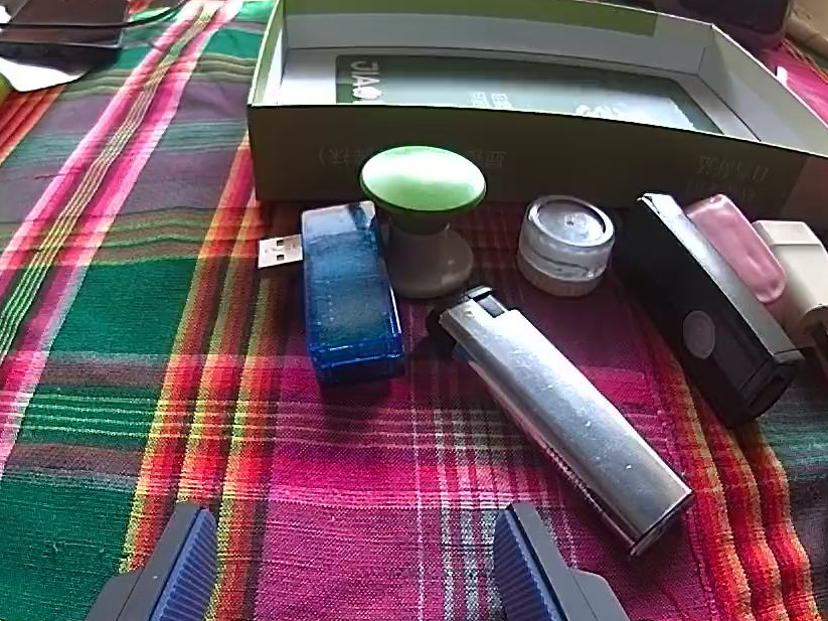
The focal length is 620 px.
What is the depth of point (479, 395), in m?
0.150
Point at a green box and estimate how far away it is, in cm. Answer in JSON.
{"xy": [609, 104], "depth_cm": 25.9}
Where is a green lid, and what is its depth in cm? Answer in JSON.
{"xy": [407, 181], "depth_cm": 15.9}
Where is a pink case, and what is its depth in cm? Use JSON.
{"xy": [720, 221], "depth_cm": 16.4}
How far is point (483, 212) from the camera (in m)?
0.199
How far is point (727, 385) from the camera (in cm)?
13.8
